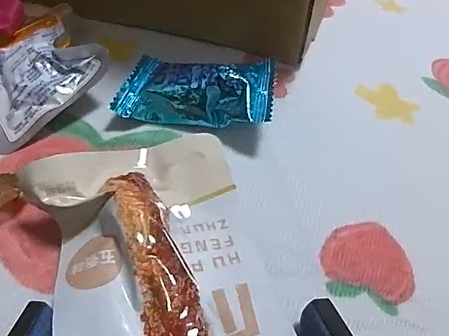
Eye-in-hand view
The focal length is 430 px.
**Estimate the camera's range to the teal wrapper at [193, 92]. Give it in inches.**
6.6 inches

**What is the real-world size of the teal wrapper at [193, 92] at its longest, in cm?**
6.3 centimeters

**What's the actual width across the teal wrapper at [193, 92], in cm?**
2.6 centimeters

